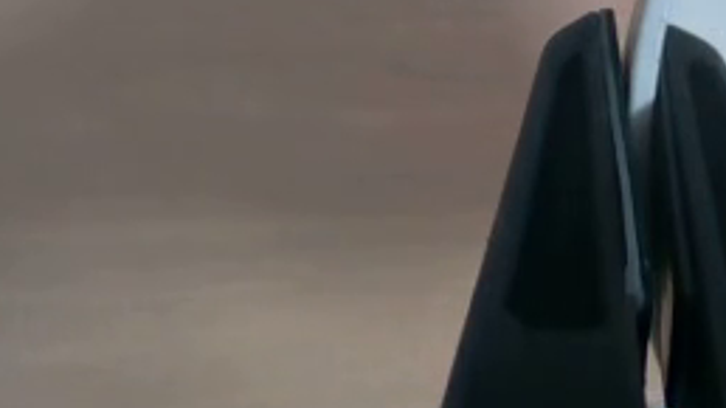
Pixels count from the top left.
line length the surface at (209, 88) to the surface at (226, 355) ... 8 centimetres.
the surface at (226, 355) depth ... 25 centimetres.
the surface at (209, 88) distance from viewpoint ... 28 centimetres.
distance between the surface at (206, 299) and the surface at (91, 66) ... 8 centimetres.
range to the surface at (271, 97) ... 28 centimetres.
